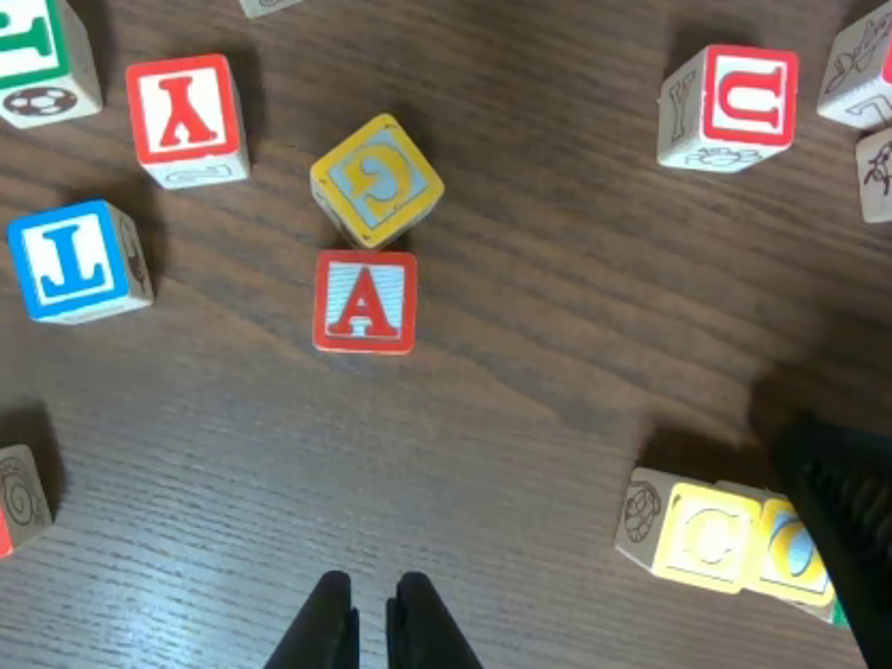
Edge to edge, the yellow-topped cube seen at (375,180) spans 3cm.
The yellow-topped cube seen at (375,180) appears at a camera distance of 21cm.
